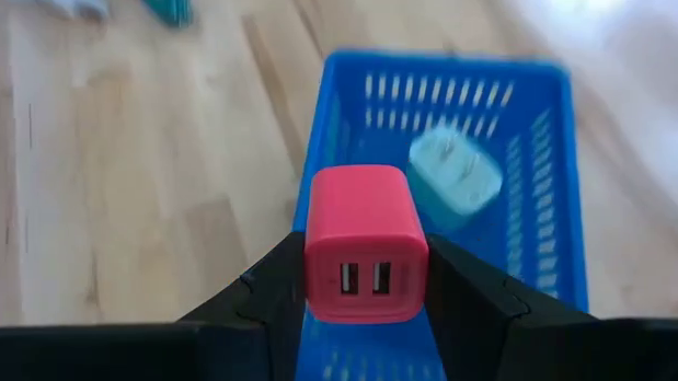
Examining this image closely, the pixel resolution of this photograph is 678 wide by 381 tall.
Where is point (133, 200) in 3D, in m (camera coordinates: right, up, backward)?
(-0.133, -0.007, -0.228)

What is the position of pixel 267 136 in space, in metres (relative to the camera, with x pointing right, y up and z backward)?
(-0.047, 0.036, -0.235)

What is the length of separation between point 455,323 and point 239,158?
18.4 centimetres

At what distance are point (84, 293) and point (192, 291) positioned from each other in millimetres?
67

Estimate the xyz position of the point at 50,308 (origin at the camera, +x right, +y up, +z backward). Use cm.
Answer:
(-17.2, -7.0, -20.9)

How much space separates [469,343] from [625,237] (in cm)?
17.6

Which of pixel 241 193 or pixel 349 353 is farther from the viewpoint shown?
pixel 241 193

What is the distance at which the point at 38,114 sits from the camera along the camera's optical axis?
25.7cm

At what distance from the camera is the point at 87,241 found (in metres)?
0.221

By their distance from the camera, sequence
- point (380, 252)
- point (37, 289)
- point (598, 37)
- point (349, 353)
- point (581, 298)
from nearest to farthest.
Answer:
point (380, 252)
point (581, 298)
point (349, 353)
point (37, 289)
point (598, 37)

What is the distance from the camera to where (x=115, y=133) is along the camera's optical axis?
9.70 inches

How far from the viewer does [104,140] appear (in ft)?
0.804

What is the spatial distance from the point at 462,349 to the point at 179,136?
0.224 m

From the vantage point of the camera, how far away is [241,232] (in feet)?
0.704

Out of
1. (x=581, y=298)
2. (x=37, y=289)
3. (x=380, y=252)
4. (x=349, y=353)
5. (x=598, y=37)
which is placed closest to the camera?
(x=380, y=252)

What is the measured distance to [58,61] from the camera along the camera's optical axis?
27.3 centimetres

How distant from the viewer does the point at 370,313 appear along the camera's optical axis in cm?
9.4

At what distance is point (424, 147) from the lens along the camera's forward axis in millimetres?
175

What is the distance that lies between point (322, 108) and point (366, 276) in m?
0.099

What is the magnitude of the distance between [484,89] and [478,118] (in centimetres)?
2.1

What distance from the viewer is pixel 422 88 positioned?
18.7 cm

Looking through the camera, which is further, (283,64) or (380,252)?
(283,64)

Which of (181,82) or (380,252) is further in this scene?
(181,82)
